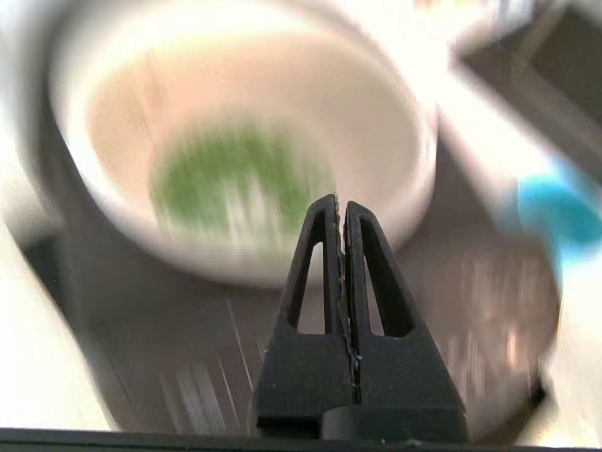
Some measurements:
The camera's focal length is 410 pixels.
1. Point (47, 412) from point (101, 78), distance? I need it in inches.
10.3 inches
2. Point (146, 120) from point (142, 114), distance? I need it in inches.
0.3 inches
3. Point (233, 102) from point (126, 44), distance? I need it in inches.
4.1 inches
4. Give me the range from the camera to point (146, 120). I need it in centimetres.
32.9 centimetres
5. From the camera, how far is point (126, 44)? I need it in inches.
11.4 inches
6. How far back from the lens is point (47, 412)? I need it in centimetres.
31.9 centimetres
